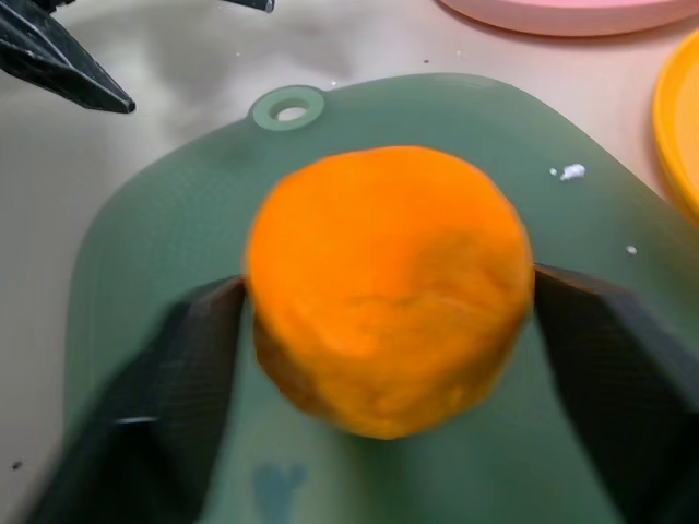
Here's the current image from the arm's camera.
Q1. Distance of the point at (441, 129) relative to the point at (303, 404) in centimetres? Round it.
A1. 14 centimetres.

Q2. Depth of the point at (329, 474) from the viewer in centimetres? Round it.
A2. 11 centimetres.

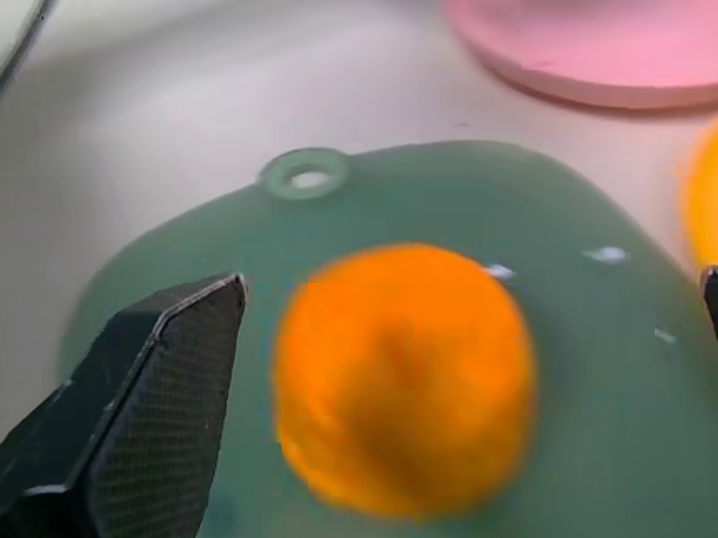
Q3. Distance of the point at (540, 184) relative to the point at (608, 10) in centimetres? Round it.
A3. 15 centimetres.

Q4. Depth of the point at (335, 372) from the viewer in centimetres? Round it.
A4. 15 centimetres.

